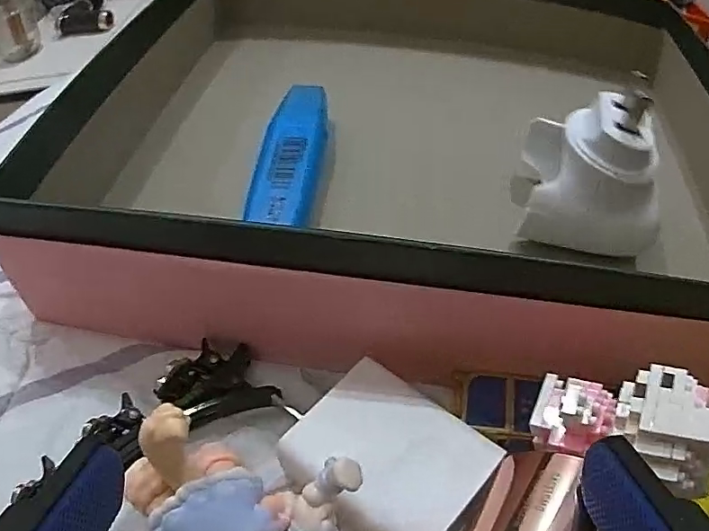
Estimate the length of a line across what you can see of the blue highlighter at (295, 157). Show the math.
True size: about 2.8 cm
Edges: (259, 147), (325, 166)
Apparent size = sqrt((325 - 259)^2 + (166 - 147)^2) = 69 px
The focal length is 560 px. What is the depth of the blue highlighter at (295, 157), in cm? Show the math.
Distance from the camera = focal length * true size / apparent size = 560 * 2.8 / 69 = 22.7 cm
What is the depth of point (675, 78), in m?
0.261
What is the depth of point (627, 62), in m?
0.292
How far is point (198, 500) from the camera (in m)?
0.125
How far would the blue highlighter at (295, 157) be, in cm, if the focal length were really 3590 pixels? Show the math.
Distance from the camera = focal length * true size / apparent size = 3590 * 2.8 / 69 = 145.7 cm
